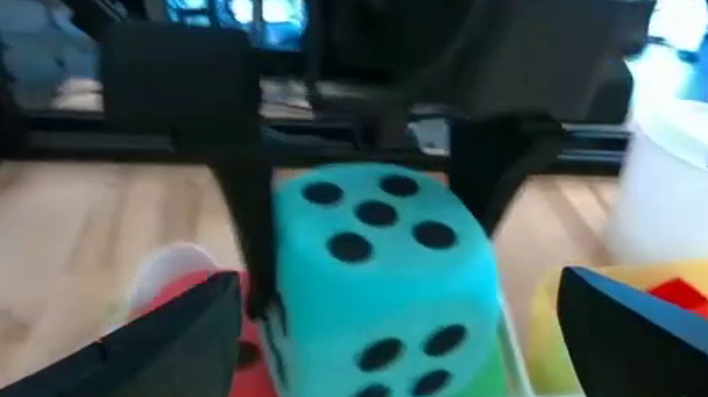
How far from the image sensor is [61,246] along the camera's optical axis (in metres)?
0.405

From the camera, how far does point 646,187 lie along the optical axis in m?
0.416

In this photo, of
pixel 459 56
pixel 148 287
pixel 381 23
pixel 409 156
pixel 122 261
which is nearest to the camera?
pixel 459 56

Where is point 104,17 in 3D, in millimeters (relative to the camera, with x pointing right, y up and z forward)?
(-205, 149, 444)

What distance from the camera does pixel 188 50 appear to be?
143 mm

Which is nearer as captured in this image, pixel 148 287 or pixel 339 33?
pixel 339 33

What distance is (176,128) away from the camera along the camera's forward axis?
0.150 metres

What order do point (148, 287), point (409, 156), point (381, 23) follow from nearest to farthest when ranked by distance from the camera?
1. point (381, 23)
2. point (148, 287)
3. point (409, 156)

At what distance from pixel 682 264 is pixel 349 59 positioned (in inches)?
12.21

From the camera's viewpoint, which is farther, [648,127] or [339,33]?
[648,127]

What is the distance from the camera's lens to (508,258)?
0.446 metres

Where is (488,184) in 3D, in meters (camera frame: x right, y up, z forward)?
(0.055, 0.006, 0.216)

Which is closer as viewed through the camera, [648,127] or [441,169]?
[648,127]

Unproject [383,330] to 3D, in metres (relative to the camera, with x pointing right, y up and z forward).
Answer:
(0.010, -0.044, 0.176)

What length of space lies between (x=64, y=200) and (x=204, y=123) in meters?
0.363

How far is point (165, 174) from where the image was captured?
49.9 centimetres

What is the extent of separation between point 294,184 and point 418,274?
0.204 ft

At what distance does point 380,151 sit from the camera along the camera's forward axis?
0.537 m

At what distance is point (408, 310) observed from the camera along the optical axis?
0.175 m

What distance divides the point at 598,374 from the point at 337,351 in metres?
0.104

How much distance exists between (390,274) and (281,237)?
0.041 m

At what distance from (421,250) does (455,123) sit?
0.241 ft

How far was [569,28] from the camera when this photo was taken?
126 millimetres
